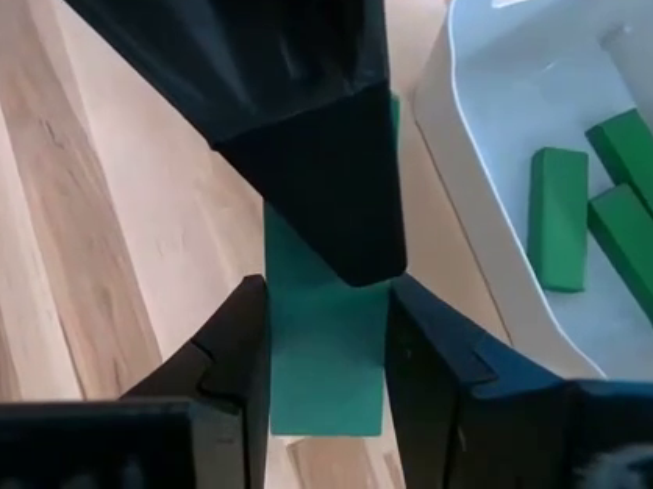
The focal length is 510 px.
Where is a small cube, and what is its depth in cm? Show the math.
Position in the image: (560, 169)
Edge pixels: (555, 291), (559, 149)
Apparent size = √((559 − 555)² + (291 − 149)²) = 142 px
Physical size ≈ 7.6 cm
Distance = focal length × physical size / apparent size = 510 × 7.6 / 142 = 27.3 cm
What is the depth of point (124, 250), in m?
0.268
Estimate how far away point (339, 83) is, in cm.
5.9
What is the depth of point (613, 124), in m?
0.274
